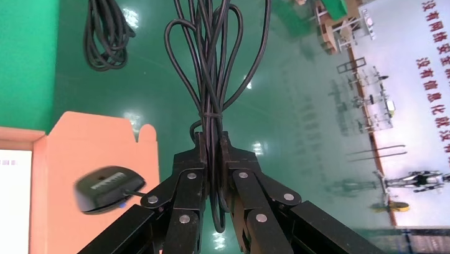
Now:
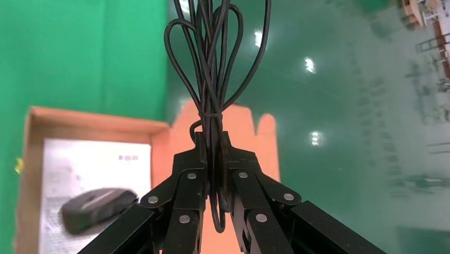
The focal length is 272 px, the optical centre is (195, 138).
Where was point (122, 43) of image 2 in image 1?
[7, 60]
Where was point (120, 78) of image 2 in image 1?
[3, 92]
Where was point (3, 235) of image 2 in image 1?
out of view
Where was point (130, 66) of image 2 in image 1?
[15, 81]
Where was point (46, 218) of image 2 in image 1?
out of view
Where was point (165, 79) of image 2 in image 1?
[54, 93]
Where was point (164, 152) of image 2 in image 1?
[42, 158]
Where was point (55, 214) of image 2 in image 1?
out of view
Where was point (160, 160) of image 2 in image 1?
[39, 165]
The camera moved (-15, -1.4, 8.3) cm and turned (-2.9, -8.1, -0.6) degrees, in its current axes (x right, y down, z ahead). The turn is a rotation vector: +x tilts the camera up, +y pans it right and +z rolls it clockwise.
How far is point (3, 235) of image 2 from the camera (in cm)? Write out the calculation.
Same point in image 1: out of view, so can't triangulate
Depth: about 30.3 cm
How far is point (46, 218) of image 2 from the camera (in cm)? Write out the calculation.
Same point in image 1: out of view, so can't triangulate
Depth: about 33.1 cm
